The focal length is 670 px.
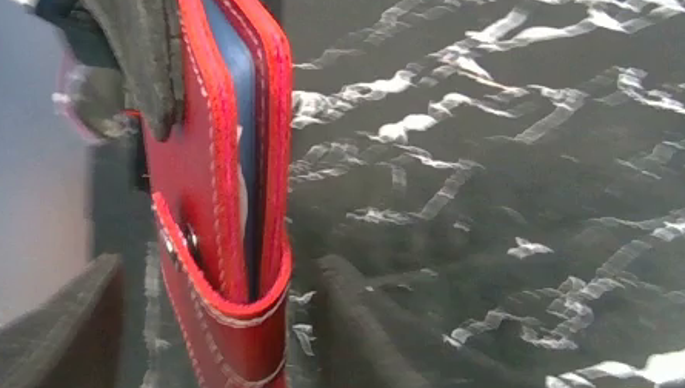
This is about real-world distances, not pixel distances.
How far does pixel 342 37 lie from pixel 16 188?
293mm

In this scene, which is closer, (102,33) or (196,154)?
(196,154)

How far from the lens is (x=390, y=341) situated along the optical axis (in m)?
0.100

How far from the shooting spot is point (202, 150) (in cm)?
10.3

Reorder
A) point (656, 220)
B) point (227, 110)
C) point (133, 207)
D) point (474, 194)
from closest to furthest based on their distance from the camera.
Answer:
point (227, 110), point (656, 220), point (474, 194), point (133, 207)

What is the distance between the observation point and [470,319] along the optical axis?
0.362 m

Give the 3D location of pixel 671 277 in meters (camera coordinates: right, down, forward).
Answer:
(0.150, 0.039, 0.341)

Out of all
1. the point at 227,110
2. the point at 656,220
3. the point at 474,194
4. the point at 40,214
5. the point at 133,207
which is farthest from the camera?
the point at 40,214

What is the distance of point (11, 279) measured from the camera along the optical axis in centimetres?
48.1

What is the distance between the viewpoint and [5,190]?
52.2 cm

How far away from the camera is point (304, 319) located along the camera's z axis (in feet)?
1.284

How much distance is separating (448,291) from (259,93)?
290 millimetres

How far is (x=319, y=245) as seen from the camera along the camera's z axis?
406 millimetres

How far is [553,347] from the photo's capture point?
344 millimetres

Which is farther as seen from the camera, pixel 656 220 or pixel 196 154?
pixel 656 220

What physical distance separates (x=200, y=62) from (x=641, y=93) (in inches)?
13.13

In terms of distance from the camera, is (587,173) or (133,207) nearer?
(587,173)

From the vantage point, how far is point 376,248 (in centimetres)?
39.4

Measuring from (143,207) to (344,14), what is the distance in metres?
0.196

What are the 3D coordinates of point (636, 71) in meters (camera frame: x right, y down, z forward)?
(0.154, -0.066, 0.386)

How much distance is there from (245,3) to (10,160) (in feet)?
1.675

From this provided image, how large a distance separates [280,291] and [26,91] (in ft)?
1.771

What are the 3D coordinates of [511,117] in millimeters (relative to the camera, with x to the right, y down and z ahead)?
(93, -43, 399)
